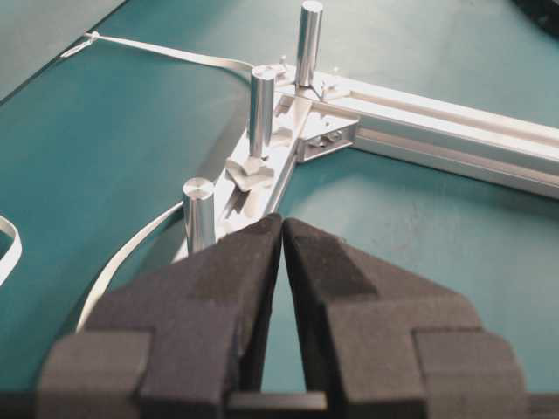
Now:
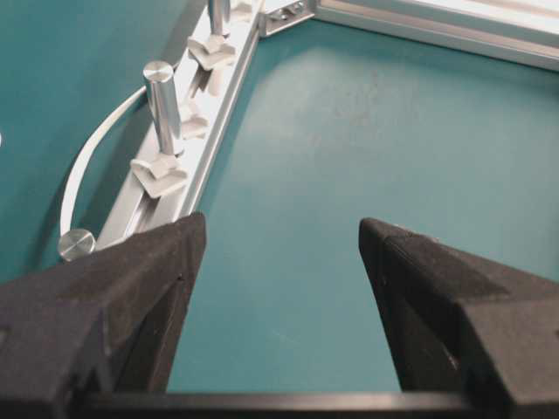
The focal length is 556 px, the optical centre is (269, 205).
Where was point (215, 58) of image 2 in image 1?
[252, 180]
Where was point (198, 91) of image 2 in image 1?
[233, 212]
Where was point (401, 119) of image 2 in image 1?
[444, 252]
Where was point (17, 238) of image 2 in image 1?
[23, 360]
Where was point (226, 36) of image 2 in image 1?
[265, 158]
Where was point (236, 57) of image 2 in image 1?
[274, 179]
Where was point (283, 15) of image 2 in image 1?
[321, 142]
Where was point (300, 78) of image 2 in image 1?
[338, 205]
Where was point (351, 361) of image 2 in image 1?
out of view
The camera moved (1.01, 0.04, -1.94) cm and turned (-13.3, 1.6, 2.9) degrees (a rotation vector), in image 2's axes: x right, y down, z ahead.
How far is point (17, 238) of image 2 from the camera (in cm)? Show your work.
In image 1: (23, 360)
Lens distortion: small
Corrected for the turn = (23, 360) rotated by (13.3, -1.6, -2.9) degrees = (19, 240)
Parallax in x = 19 - 17 = 2 px, too small to triangulate
Depth by eye ≈ 26.8 cm
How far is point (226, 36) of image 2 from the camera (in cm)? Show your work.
In image 1: (265, 158)
Lens distortion: small
Corrected for the turn = (265, 158) rotated by (13.3, -1.6, -2.9) degrees = (243, 24)
Parallax in x = 243 - 226 = 17 px
Pixels from centre = 243 - 269 = -26 px
Depth = (focal length · move right - pixels from centre · move ahead) / parallax = (556 · 1.01 - (-26) · (-1.94)) / 17 = (561.56 - 50.44) / 17 = 511.12 / 17 = 30.1 cm
